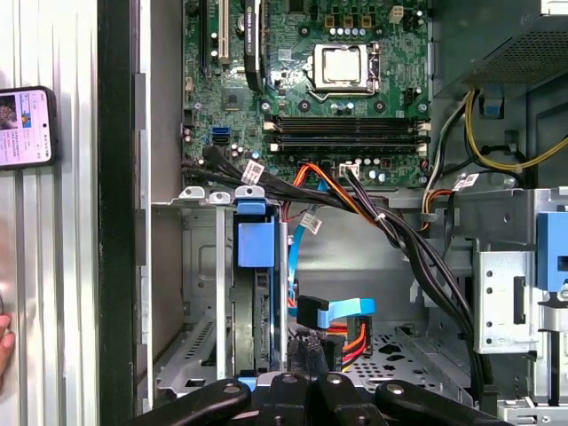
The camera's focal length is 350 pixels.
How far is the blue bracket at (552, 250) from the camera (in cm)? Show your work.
Actual span: about 4.5 cm
Endpoints: (552, 212), (552, 291)
Span in pixels = 291 - 212 = 79 px
Depth = focal length * actual span / span in pixels = 350 * 4.5 / 79 = 19.9 cm
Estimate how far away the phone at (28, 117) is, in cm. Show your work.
Actual span: about 7.9 cm
Endpoints: (28, 87), (28, 166)
Span in pixels = 166 - 87 = 79 px
Depth = focal length * actual span / span in pixels = 350 * 7.9 / 79 = 35.0 cm
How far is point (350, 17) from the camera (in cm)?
34.3
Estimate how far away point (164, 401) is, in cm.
19.8
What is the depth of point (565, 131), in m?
0.31
